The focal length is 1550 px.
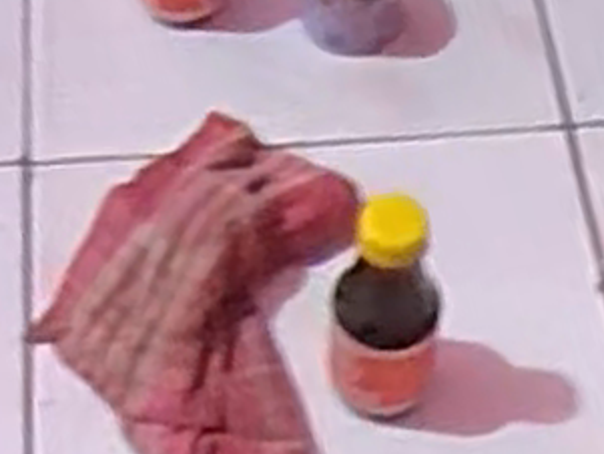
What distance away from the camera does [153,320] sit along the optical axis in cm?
79.3

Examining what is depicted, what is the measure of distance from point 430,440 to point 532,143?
0.20 m

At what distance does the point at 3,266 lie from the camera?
85.6cm

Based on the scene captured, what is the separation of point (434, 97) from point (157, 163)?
172 millimetres

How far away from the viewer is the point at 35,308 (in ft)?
2.74

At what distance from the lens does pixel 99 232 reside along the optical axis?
2.763ft

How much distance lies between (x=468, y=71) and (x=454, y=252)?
133 millimetres

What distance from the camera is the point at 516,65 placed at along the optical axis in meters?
0.92

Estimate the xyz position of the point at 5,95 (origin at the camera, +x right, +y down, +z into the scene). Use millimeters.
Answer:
(-213, -95, 1138)

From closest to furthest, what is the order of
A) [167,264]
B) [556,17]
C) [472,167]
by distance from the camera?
[167,264] < [472,167] < [556,17]

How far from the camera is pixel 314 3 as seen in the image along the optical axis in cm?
95.4

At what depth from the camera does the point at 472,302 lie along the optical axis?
83.4cm

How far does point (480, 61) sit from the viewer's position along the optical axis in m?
0.94

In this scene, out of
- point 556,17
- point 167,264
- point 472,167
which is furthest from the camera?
point 556,17

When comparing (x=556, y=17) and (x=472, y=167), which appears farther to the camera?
(x=556, y=17)

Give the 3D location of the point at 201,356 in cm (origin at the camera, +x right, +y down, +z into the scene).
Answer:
(-5.0, 6.5, 78.2)

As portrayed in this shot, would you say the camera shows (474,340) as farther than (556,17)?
No

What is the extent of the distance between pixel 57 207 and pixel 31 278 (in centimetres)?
5.4

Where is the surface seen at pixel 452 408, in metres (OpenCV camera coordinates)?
(0.078, 0.094, 0.800)

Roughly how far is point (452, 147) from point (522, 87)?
0.06 m

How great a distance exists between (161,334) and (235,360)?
0.04m

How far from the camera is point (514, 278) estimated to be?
2.761ft
